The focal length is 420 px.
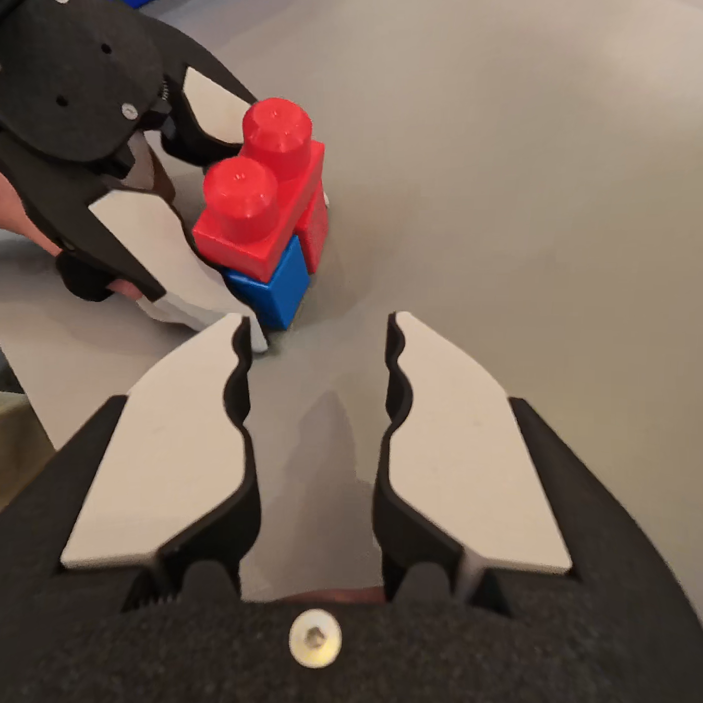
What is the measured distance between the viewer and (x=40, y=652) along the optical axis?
49 millimetres

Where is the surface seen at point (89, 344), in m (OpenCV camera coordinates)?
(-0.141, -0.004, 0.214)

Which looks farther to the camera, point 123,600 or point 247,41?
point 247,41

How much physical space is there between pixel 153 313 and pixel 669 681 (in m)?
0.206

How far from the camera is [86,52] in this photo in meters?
0.145

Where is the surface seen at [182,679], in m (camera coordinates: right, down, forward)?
(-0.019, 0.036, 0.045)

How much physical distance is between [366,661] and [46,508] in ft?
0.179

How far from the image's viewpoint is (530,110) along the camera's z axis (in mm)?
267

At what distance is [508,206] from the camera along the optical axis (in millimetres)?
239

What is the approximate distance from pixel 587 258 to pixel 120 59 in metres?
0.229

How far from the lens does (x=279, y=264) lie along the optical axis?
17.4 centimetres

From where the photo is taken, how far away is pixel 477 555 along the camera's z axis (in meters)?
0.064

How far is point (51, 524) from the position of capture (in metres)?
0.062

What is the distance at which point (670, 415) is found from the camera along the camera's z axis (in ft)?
0.629

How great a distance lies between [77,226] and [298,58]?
0.768ft

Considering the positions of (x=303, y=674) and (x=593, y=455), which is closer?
(x=303, y=674)

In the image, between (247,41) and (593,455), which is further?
(247,41)
